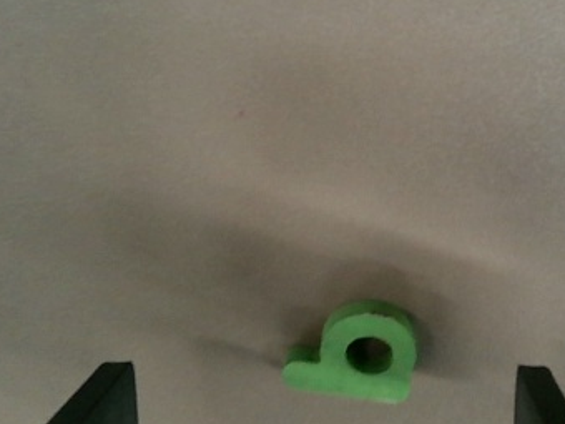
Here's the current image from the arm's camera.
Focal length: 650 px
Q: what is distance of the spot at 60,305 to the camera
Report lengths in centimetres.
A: 17.5cm or so.
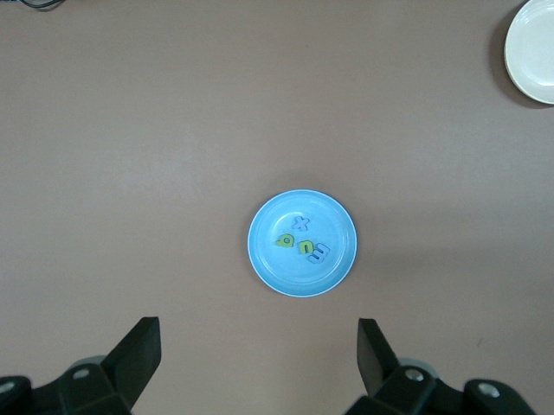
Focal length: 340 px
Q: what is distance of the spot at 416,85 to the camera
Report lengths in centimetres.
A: 61.9cm or so.
